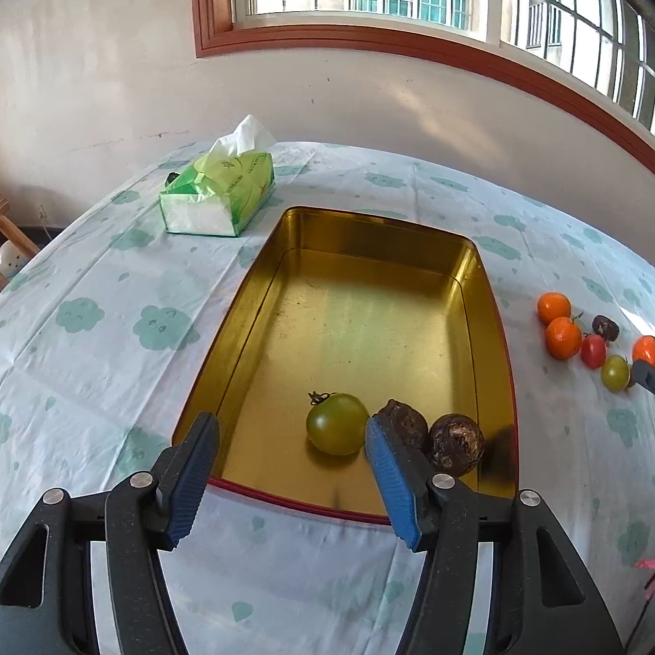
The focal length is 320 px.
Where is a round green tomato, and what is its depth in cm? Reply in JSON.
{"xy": [336, 423], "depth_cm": 16.3}
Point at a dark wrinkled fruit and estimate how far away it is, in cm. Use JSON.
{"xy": [455, 436], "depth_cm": 15.6}
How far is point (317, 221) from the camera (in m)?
0.274
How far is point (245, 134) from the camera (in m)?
0.296
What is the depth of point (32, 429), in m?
0.183
